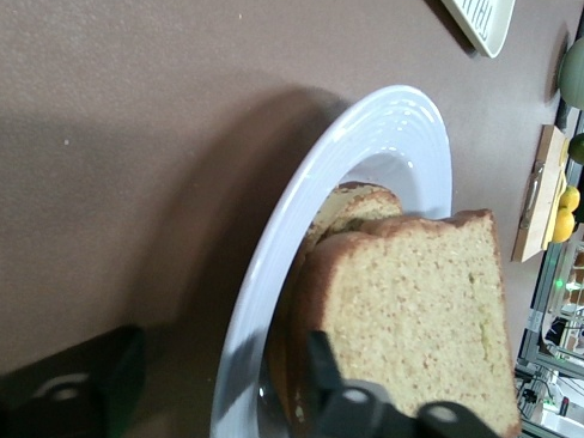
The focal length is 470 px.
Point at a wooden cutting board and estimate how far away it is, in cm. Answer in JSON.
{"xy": [545, 188], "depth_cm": 81.4}
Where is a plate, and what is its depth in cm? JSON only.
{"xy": [388, 140], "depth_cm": 21.1}
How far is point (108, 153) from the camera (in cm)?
13.2
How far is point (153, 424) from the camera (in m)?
0.170
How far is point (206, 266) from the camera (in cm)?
17.5
